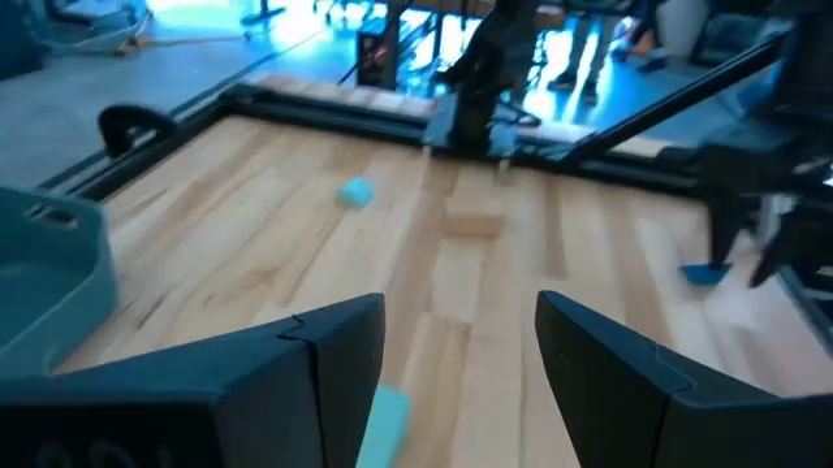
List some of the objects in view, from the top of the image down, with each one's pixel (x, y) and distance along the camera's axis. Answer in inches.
- blue object: [358, 193], 18.9 in
- wooden block: [464, 216], 17.7 in
- teal plastic bin: [59, 280], 13.6 in
- blue object: [388, 419], 10.2 in

